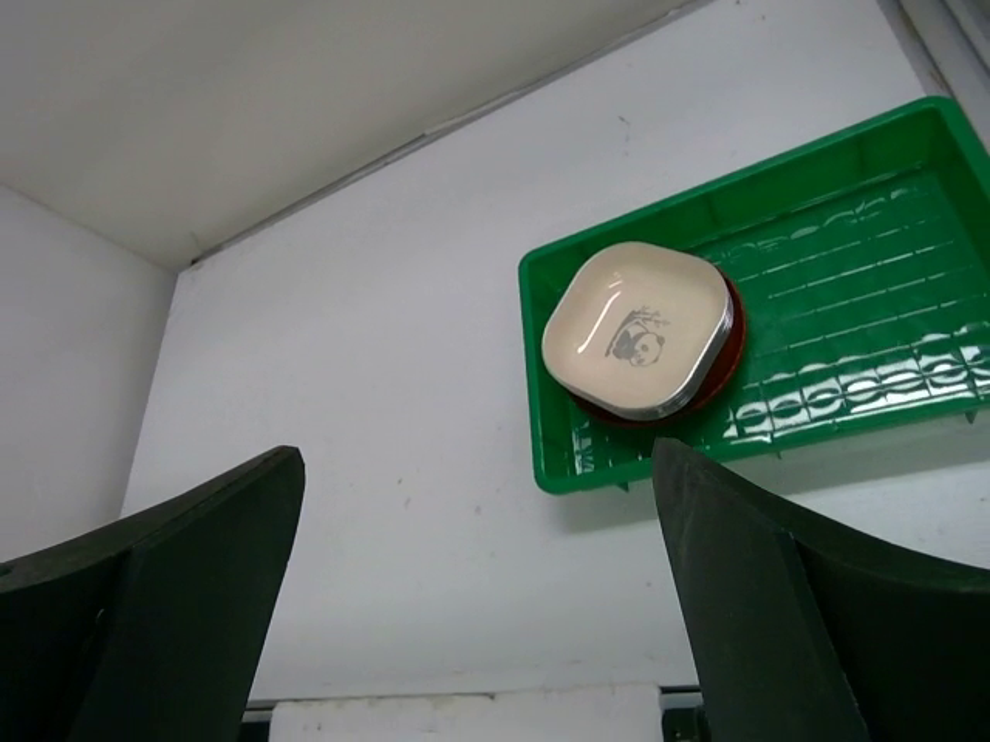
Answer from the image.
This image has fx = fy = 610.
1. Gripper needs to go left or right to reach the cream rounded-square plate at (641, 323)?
right
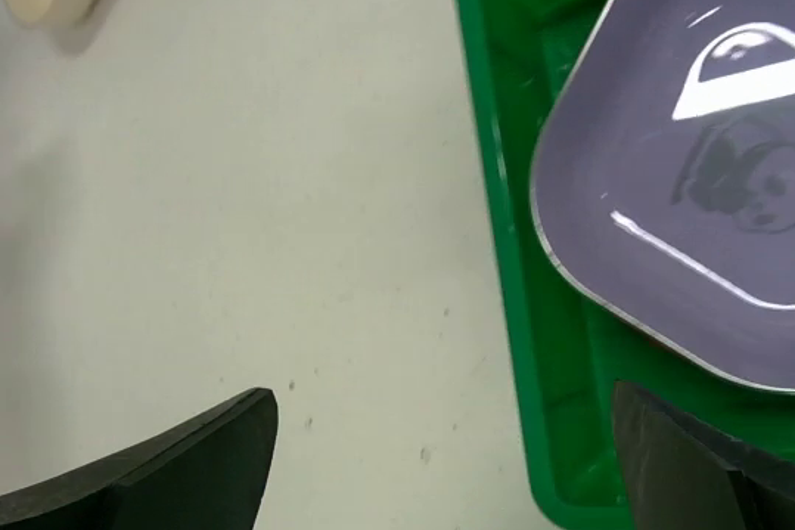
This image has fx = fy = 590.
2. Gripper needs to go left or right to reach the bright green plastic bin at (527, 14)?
right
